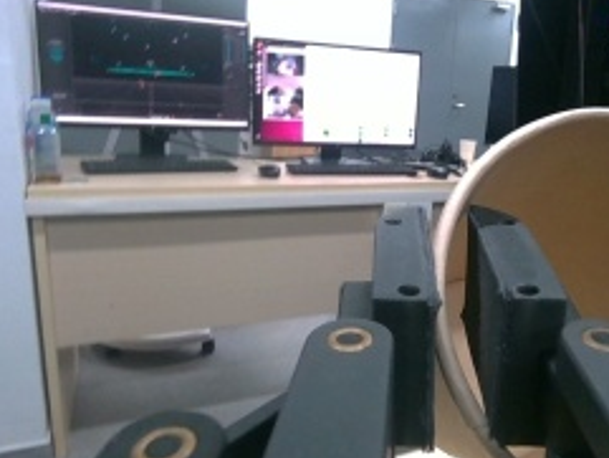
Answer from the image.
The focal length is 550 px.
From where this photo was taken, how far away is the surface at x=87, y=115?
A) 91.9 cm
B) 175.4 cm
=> B
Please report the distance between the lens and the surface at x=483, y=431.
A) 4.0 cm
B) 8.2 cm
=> B
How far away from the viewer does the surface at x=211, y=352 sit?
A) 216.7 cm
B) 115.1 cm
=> A
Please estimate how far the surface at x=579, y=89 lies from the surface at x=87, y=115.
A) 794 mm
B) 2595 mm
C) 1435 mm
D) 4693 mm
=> C
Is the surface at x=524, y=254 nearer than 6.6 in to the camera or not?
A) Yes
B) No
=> A
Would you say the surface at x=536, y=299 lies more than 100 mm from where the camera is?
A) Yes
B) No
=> B
